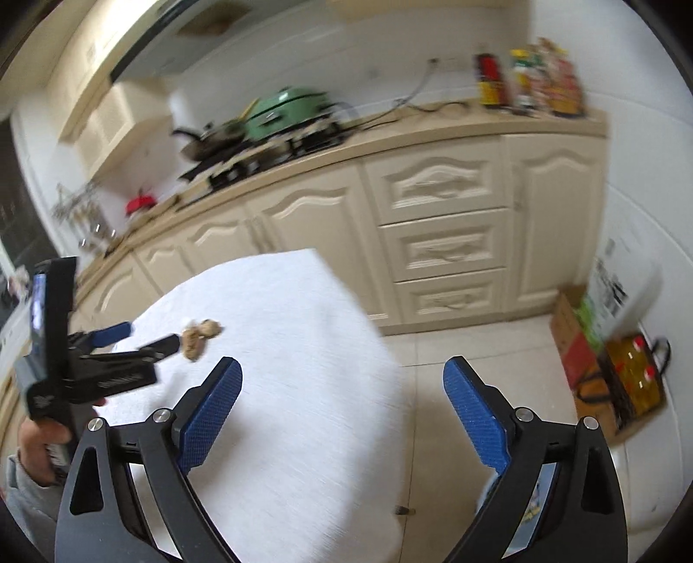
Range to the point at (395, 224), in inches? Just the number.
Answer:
27.8
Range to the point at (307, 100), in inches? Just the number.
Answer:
24.9
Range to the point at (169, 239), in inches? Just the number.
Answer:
34.3
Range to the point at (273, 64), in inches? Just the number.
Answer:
32.7
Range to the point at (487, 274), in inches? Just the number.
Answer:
29.7
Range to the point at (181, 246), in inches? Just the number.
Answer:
34.9
